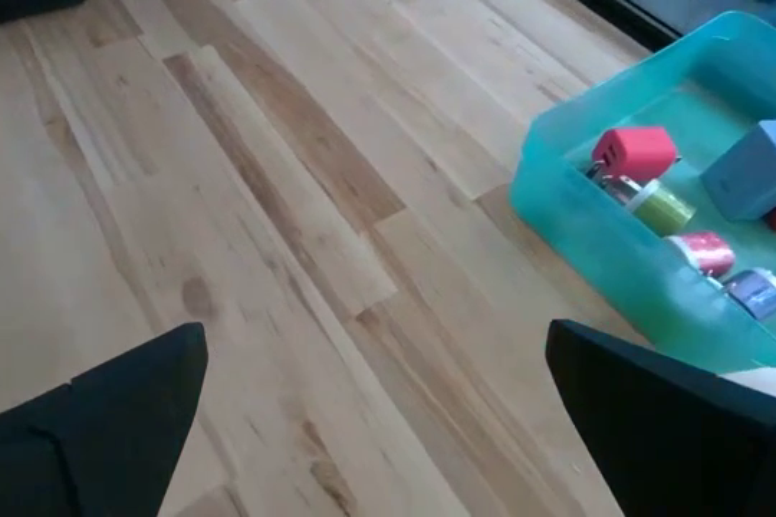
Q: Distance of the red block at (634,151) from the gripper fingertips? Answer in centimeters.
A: 30.3 centimeters
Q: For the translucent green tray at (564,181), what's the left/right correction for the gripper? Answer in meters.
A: Right by 0.122 meters
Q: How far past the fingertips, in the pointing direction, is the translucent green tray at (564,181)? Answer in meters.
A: 0.182 meters
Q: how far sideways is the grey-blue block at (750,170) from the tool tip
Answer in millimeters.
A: Right by 272 millimeters
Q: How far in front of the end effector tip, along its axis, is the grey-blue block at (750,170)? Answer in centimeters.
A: 22.6 centimeters
